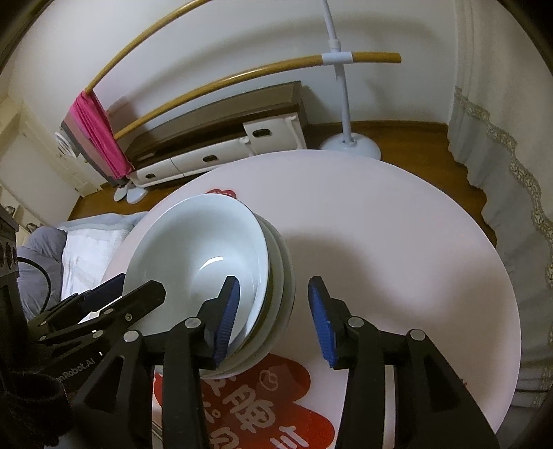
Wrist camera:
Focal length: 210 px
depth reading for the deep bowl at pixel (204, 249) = 16.4 centimetres
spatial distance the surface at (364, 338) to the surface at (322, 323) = 2.2 centimetres
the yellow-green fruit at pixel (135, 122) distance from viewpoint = no yellow-green fruit visible
